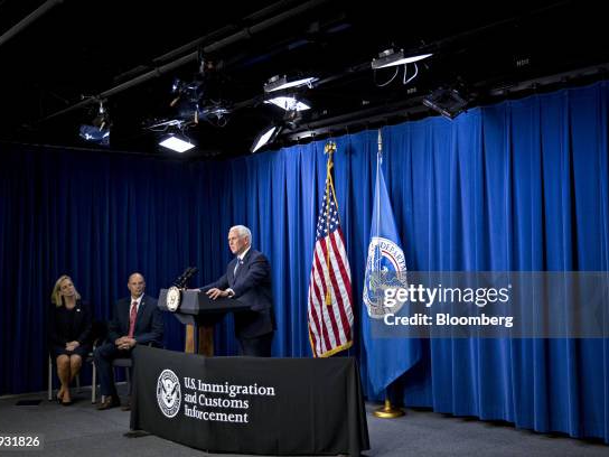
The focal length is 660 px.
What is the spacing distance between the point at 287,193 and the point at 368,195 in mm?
1210

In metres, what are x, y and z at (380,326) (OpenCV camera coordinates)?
(0.68, 0.88, 5.91)

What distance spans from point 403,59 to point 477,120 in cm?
128

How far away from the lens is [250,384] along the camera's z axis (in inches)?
169

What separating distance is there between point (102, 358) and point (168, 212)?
8.09 feet

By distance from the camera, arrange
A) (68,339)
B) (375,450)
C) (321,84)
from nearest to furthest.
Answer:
(375,450) < (321,84) < (68,339)

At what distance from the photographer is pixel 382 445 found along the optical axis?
4809 mm

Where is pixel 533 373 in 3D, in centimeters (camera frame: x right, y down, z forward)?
(176, 111, 507)

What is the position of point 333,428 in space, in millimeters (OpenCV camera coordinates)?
(181, 1269, 4194)

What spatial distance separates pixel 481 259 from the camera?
5.42 m

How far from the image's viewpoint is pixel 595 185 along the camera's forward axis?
4755mm

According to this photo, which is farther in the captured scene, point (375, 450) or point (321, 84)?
point (321, 84)

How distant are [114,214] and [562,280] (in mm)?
5191

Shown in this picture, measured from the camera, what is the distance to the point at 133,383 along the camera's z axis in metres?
5.01

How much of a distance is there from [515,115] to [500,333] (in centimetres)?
174

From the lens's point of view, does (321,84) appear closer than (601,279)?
No

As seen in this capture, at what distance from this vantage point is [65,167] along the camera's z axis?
760cm

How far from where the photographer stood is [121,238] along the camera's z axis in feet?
26.2

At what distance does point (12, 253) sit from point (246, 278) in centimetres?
339

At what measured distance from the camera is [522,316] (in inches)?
203

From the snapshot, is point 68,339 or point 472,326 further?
point 68,339

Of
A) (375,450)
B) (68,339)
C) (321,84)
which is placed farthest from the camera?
(68,339)

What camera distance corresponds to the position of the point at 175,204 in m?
8.45
